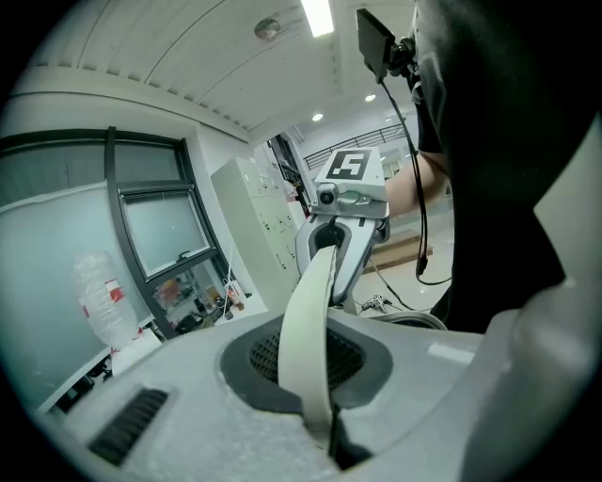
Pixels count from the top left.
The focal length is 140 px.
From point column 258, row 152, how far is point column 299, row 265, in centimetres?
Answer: 331.3 cm
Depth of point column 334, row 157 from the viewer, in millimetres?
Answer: 195 mm
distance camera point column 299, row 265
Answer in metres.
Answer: 0.151 m
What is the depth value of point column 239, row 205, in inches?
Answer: 52.7 in
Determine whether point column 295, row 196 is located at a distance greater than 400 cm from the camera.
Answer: no
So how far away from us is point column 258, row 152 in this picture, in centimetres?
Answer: 271.3 cm
